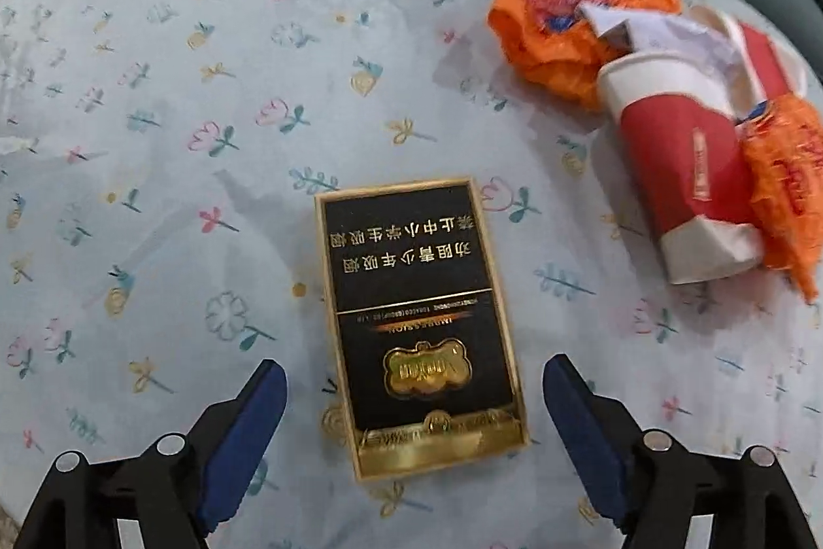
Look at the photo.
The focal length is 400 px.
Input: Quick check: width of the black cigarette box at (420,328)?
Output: 52mm
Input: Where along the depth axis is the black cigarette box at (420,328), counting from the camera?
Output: 119mm
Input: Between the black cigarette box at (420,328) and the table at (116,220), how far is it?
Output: 130mm
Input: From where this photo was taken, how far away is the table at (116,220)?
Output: 133mm
